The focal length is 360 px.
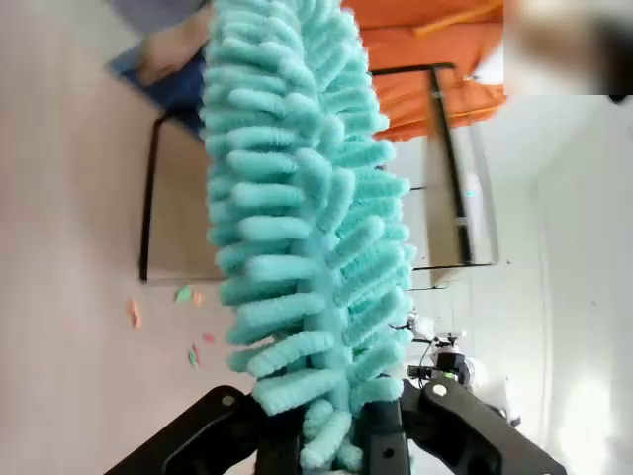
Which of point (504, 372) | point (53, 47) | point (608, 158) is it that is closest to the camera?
point (53, 47)

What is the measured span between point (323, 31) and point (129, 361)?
354 millimetres

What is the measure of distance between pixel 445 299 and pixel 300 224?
3.81m

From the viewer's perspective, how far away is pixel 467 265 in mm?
276

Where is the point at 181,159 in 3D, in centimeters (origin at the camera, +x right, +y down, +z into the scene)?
(-18.7, -11.5, 46.3)

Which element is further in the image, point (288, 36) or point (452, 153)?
point (452, 153)

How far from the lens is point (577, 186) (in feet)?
7.89

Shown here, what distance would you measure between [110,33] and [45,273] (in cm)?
27.3

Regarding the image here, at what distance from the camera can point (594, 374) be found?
2118 millimetres

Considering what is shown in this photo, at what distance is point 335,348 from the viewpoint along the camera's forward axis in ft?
0.33

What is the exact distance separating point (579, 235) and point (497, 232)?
1.11 m

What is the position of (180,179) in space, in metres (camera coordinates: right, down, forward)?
(-0.185, -0.086, 0.458)

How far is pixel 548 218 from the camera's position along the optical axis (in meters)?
3.11

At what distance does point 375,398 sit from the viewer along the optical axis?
95mm

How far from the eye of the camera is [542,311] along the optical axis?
325.8 centimetres

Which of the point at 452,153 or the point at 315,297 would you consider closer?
the point at 315,297

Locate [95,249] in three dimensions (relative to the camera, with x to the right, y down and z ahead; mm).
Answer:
(-214, 7, 302)

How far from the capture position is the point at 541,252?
335.8cm

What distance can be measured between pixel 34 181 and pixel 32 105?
69 mm

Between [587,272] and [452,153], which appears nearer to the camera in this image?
[452,153]

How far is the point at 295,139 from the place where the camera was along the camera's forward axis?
0.359 ft

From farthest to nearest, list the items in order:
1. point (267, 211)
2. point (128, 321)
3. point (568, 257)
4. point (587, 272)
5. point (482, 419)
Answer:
point (568, 257)
point (587, 272)
point (128, 321)
point (267, 211)
point (482, 419)

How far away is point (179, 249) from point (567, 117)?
9.131 ft
